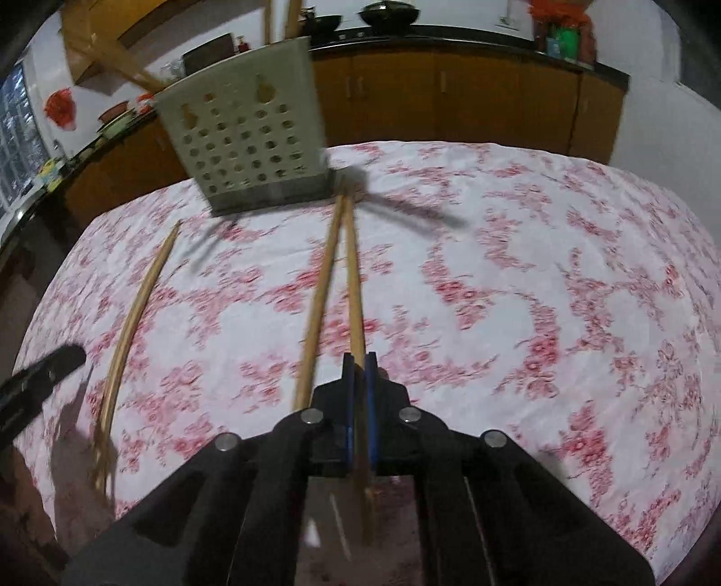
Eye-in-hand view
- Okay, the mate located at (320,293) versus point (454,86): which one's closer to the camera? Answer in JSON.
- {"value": "mate located at (320,293)"}
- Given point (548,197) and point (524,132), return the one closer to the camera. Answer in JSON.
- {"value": "point (548,197)"}
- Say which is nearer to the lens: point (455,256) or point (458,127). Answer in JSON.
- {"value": "point (455,256)"}
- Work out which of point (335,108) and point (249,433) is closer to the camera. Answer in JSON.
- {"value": "point (249,433)"}
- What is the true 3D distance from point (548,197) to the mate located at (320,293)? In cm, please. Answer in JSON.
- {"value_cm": 23.5}
